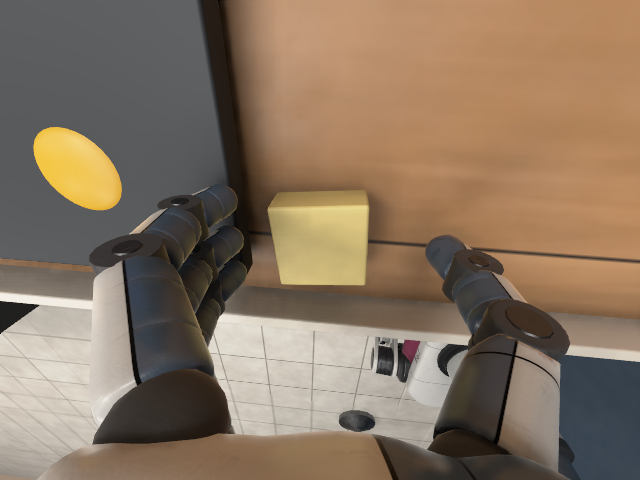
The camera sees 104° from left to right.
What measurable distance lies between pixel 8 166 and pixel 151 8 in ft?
0.39

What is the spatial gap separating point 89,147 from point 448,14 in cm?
17.4

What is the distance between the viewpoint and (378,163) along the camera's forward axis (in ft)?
0.46

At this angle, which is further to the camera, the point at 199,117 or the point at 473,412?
the point at 199,117

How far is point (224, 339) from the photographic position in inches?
64.68

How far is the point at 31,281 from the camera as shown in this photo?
19.4 cm

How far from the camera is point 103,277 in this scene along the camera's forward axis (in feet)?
0.20

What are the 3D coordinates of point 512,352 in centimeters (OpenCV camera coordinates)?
(5.4, 3.1, 6.9)

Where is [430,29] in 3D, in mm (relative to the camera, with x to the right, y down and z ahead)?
(48, -92, 108)

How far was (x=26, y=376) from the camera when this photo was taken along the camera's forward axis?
216.5 cm

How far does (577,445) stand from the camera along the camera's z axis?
1.30 m

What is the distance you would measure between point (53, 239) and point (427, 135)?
0.756ft

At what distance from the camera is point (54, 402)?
240.2cm

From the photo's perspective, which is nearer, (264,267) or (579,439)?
(264,267)

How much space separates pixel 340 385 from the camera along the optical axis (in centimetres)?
181.5

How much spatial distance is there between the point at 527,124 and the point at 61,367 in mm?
3124

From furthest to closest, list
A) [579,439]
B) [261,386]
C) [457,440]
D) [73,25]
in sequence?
[261,386] > [579,439] > [73,25] > [457,440]

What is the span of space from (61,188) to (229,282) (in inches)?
4.05

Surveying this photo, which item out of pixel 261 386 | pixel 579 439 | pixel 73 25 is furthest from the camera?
pixel 261 386

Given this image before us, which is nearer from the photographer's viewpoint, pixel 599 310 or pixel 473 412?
pixel 473 412

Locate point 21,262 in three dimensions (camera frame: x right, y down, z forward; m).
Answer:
(-0.248, 0.019, 0.206)

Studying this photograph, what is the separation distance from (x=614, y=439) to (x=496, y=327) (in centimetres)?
189.8

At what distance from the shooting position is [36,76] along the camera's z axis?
10.7 cm
